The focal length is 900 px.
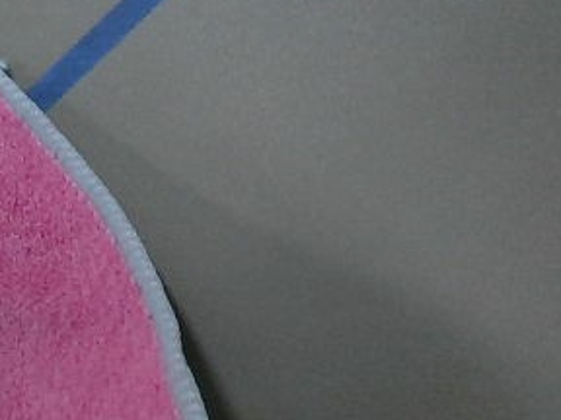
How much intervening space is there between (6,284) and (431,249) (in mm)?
125

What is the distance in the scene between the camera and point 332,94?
0.885ft

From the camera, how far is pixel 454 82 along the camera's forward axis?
264 mm

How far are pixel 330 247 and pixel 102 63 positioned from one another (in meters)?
0.095

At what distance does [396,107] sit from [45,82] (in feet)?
0.366

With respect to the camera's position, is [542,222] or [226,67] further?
[226,67]

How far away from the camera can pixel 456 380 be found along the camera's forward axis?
24.6 cm

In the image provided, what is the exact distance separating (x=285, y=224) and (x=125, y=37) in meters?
0.081

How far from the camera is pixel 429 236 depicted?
0.838 ft

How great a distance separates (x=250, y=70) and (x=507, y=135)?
0.077 metres

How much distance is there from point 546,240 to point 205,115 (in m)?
0.104

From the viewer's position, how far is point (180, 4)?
28.6cm

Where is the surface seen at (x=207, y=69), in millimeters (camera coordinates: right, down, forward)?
(-23, -43, 279)

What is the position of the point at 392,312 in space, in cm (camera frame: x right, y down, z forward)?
(3.1, 2.9, 25.3)

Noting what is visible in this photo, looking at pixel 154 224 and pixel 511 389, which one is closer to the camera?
pixel 511 389

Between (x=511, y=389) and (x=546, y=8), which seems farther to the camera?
(x=546, y=8)

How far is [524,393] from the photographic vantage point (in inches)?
9.52

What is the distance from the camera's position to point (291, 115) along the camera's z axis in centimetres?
27.0

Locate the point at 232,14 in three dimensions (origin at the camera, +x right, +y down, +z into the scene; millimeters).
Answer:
(-15, -60, 281)

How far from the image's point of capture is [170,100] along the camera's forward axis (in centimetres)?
27.9

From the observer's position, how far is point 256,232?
26.5 centimetres
